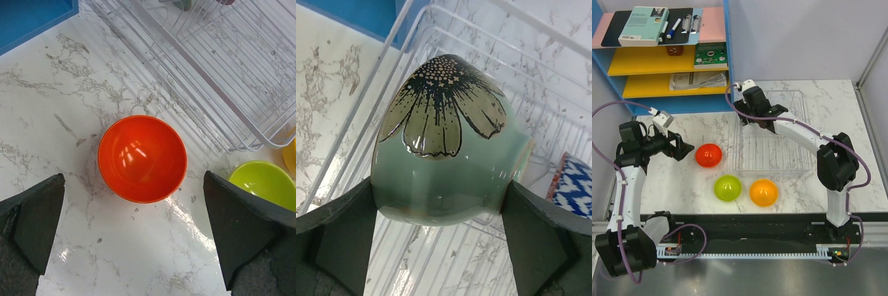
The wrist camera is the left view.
Measured from the camera, the closer of the surface at (116, 89) and the red bowl @ (142, 158) is the red bowl @ (142, 158).
The estimated depth of the surface at (287, 172) from the camera is 16 in.
Of the surface at (208, 59) and the surface at (38, 261), the camera is closer to the surface at (38, 261).
Given the surface at (233, 30) and the surface at (236, 105), the farther one from the lens is the surface at (233, 30).
